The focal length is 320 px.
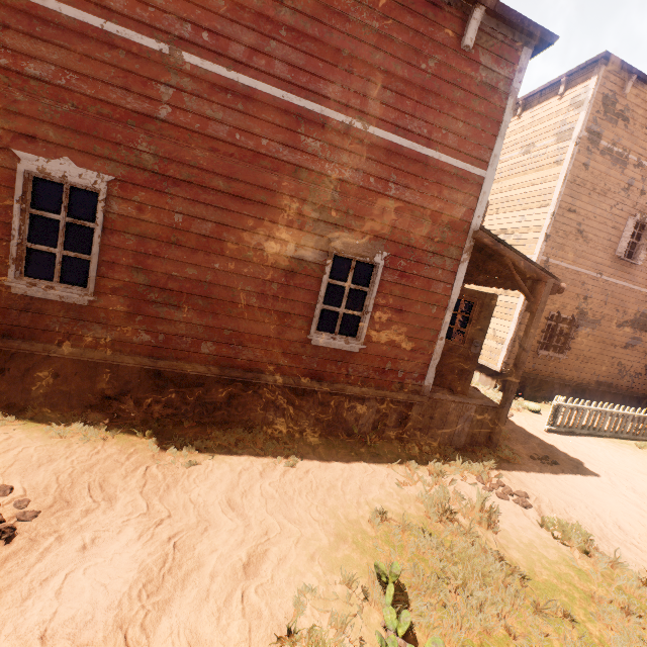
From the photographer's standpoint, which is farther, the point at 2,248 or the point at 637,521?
the point at 637,521

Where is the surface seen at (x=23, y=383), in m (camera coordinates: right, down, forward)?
(-4.17, 0.84, 4.50)

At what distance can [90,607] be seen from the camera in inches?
95.4

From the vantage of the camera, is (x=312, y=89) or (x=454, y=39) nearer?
(x=312, y=89)

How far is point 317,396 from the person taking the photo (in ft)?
18.6

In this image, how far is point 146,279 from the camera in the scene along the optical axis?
4508 millimetres

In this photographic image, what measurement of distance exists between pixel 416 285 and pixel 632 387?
14.1 metres

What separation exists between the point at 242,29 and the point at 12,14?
8.27ft

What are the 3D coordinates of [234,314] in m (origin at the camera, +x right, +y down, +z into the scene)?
(-1.35, -0.13, 4.90)

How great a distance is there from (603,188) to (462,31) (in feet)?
31.5

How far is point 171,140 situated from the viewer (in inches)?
167

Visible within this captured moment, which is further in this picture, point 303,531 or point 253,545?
point 303,531

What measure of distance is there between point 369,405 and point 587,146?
1153cm

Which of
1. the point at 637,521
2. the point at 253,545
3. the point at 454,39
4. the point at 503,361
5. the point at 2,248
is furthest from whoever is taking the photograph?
the point at 503,361

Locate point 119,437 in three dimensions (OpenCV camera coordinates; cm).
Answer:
(-277, 155, 440)

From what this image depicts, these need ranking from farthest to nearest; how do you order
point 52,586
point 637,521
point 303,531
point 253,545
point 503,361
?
1. point 503,361
2. point 637,521
3. point 303,531
4. point 253,545
5. point 52,586

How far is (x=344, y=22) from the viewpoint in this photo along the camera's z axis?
4.46 meters

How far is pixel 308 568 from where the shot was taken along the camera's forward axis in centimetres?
313

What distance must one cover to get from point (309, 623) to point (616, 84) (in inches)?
619

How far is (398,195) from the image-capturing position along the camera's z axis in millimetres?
5152

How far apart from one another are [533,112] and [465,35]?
33.0 feet

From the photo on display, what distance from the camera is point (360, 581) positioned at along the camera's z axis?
3.10 m

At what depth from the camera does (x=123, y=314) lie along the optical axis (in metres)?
4.54
